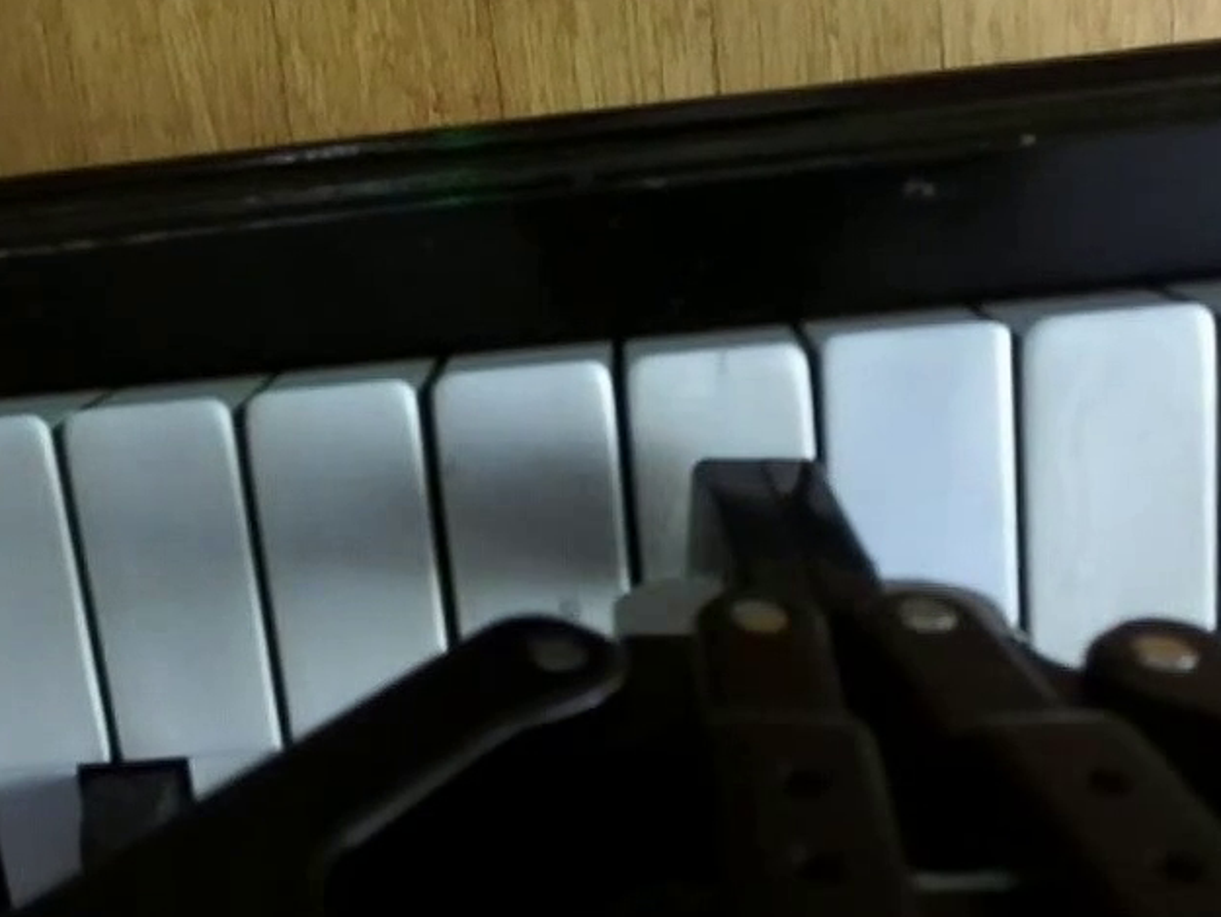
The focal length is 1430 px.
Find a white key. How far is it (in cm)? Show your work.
Pixel: (336, 447)
Opposite edges: (261, 557), (434, 544)
Apparent span = √((434 − 261)² + (557 − 544)²) = 173 px
Real span ≈ 2.2 cm
Depth = focal length × real span ÷ apparent span = 1430 × 2.2 ÷ 173 = 18.2 cm
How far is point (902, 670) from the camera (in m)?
0.120
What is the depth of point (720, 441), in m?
0.175
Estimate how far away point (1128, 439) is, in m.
0.171
